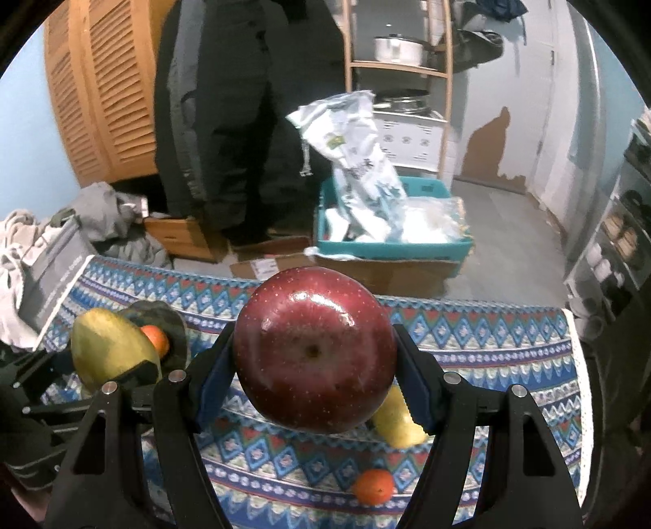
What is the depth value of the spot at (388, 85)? The depth is 29.2 in.
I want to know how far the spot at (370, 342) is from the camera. 3.3 in or so.
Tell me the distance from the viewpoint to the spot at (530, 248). It's roughly 37.3 in from the lens.
